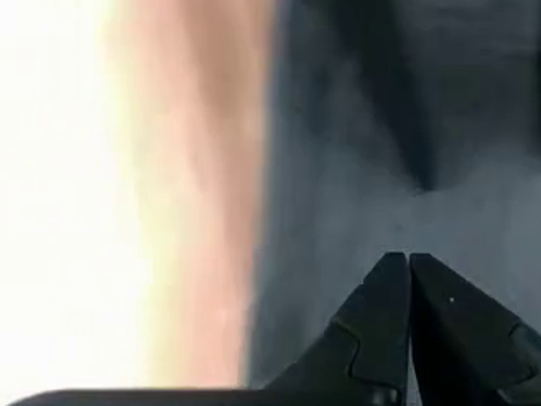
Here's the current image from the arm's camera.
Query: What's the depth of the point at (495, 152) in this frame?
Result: The point at (495, 152) has a depth from the camera of 12.2 cm.
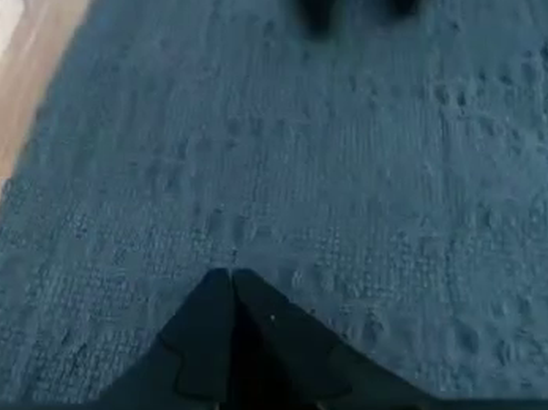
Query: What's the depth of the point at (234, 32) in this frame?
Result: The point at (234, 32) has a depth from the camera of 15.3 cm.
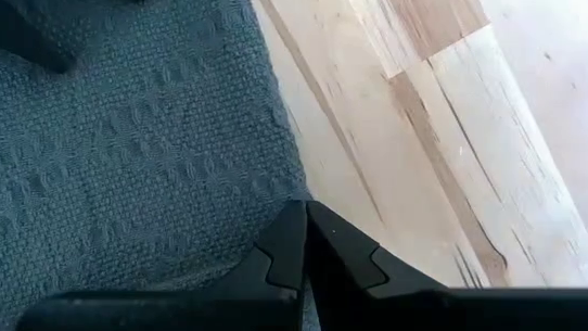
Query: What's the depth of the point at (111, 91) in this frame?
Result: The point at (111, 91) has a depth from the camera of 11.1 cm.
